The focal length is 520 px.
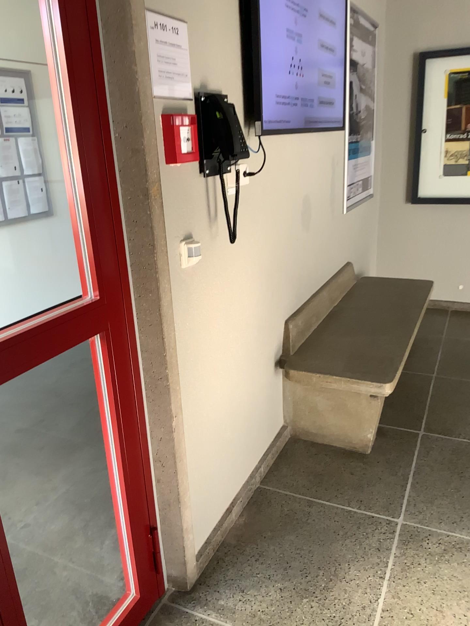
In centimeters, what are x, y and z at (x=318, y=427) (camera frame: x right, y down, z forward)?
(41, 58, 262)

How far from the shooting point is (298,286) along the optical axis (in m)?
2.78

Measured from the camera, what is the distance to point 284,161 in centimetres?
241

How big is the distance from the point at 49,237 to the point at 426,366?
3.38m

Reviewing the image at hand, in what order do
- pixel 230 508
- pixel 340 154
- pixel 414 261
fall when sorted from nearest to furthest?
1. pixel 230 508
2. pixel 340 154
3. pixel 414 261

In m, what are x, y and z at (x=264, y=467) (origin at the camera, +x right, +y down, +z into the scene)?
(0.13, 0.73, 2.44)

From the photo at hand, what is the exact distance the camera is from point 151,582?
5.64ft

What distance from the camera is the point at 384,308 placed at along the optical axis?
314 cm

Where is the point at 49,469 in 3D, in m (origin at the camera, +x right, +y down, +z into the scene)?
(-0.90, 0.77, 2.53)

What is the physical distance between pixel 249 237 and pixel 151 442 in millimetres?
920

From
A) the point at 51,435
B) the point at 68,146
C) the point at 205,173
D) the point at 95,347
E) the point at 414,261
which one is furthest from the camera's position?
the point at 414,261

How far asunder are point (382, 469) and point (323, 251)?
1.32 meters

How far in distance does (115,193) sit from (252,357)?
3.57ft

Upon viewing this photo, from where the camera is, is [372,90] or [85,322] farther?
[372,90]

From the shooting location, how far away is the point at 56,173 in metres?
4.64

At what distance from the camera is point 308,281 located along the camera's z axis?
2932 mm

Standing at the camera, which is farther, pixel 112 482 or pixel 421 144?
pixel 421 144

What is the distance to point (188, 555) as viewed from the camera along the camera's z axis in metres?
1.79

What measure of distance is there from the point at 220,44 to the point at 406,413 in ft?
6.75

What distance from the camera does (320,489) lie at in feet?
7.54

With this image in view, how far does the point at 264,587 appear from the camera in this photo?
180 centimetres

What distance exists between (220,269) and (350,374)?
830 mm

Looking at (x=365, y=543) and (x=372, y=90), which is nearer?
(x=365, y=543)
